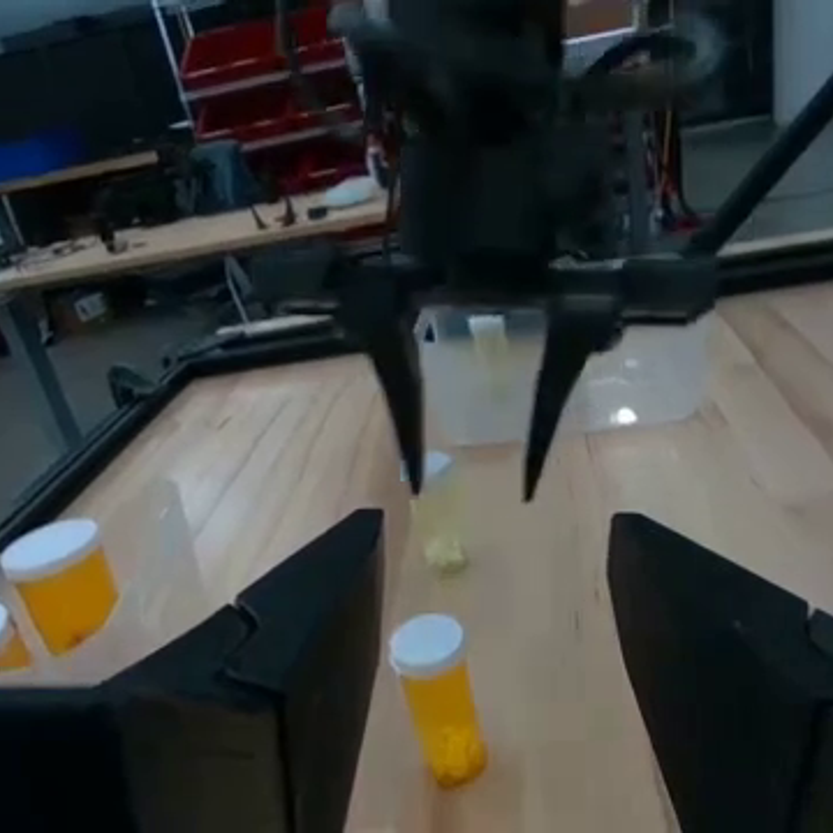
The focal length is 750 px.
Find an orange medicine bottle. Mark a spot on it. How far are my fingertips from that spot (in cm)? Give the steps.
Where the fingertips would meet: pixel (512, 554), depth ~ 11.0 cm
Orange medicine bottle: pixel (429, 660), depth ~ 25.5 cm
Ahead = object depth - fingertip depth = 25.5 - 11.0 = 14.5 cm
Right of the fingertips ~ -1.5 cm
Down from the fingertips ~ 6.2 cm
Total distance = sqrt(ahead**2 + right**2 + down**2) = sqrt(14.5**2 + (-1.5)**2 + 6.2**2) = 15.8 cm
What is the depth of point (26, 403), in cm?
373.2
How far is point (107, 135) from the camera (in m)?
4.20
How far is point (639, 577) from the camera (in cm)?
9.4
